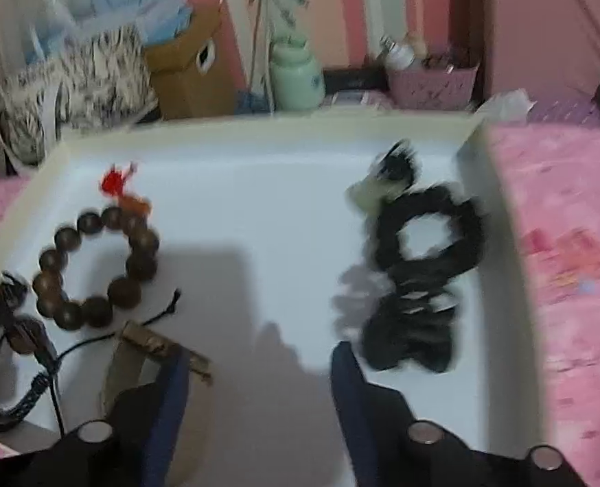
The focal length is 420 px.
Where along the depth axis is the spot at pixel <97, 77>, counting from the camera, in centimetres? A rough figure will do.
Roughly 50 centimetres
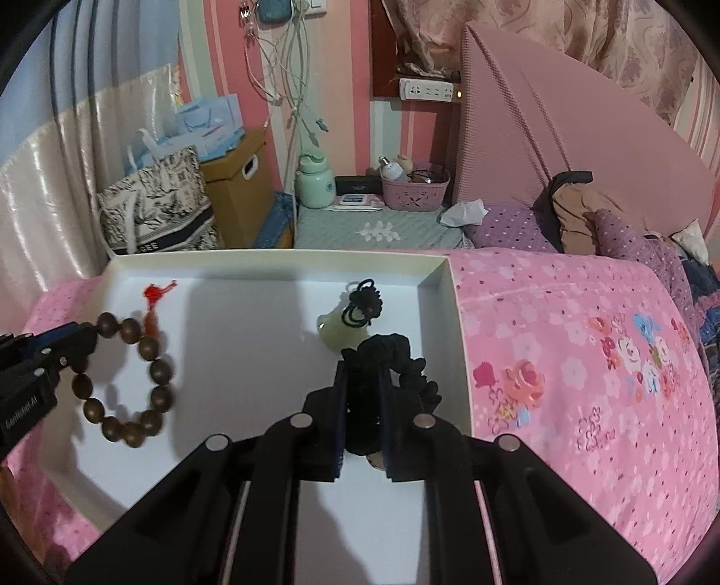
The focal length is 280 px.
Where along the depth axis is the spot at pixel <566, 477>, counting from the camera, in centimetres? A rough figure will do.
Roughly 11 centimetres
